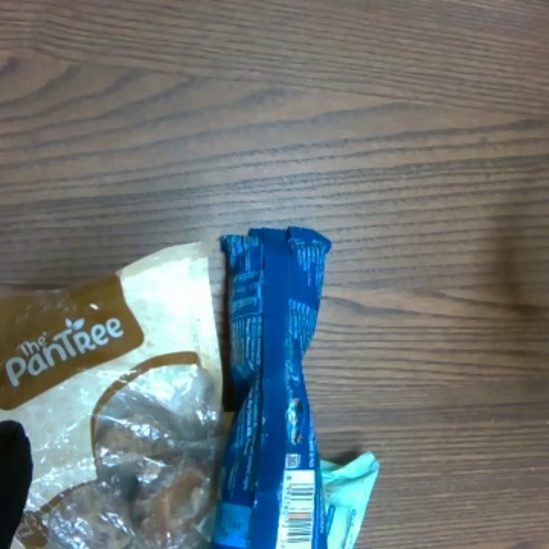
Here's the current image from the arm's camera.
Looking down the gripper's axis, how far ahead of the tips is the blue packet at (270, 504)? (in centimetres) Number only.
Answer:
7.6
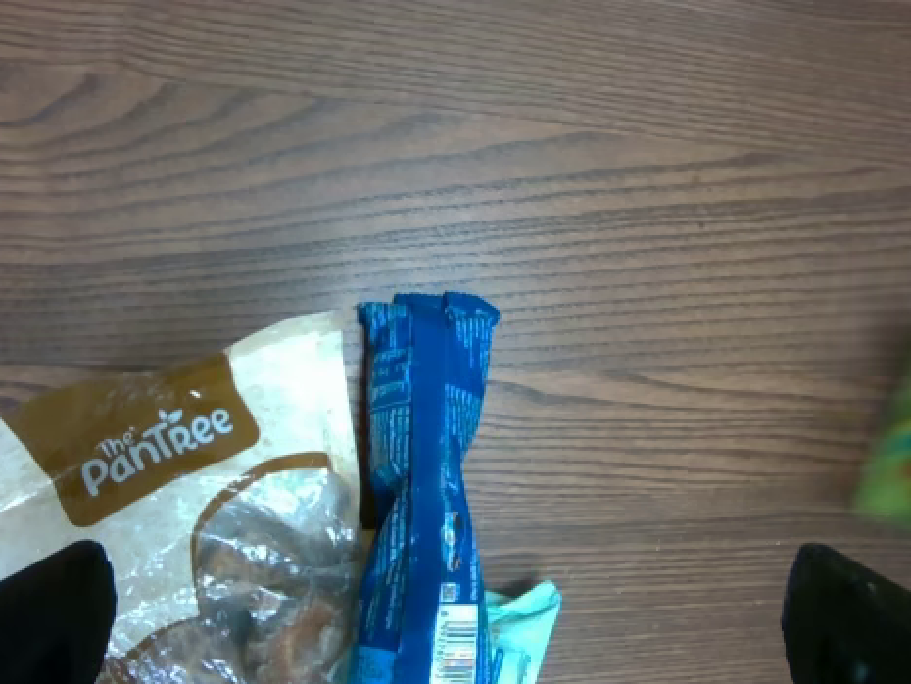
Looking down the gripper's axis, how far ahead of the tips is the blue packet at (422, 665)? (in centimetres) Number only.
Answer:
7.3
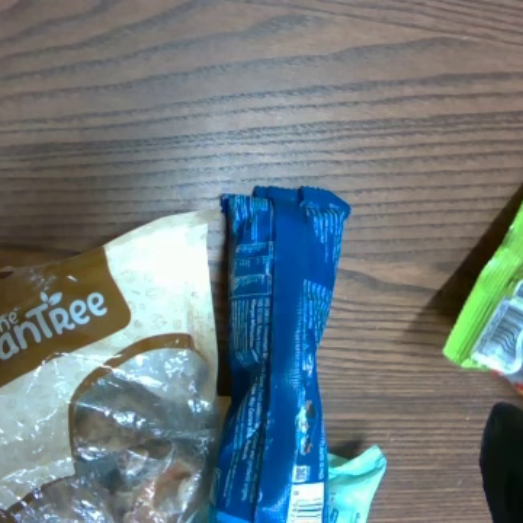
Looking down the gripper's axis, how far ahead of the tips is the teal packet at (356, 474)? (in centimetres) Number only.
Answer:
9.4
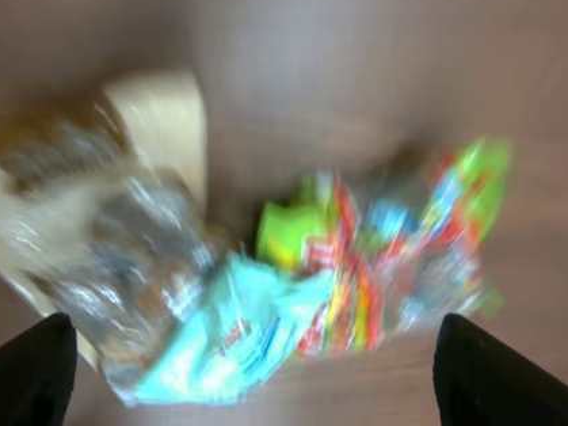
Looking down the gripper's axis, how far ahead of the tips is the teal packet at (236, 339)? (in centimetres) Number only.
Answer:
11.6
